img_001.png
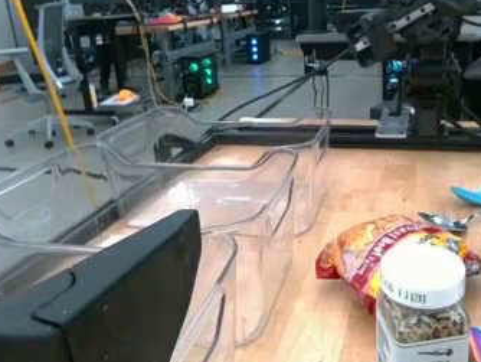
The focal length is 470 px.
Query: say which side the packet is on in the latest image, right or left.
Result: Right
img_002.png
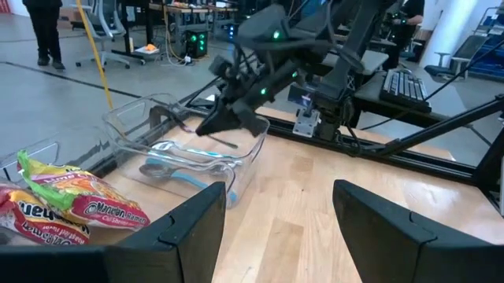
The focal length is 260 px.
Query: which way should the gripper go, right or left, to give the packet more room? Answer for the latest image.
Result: Right
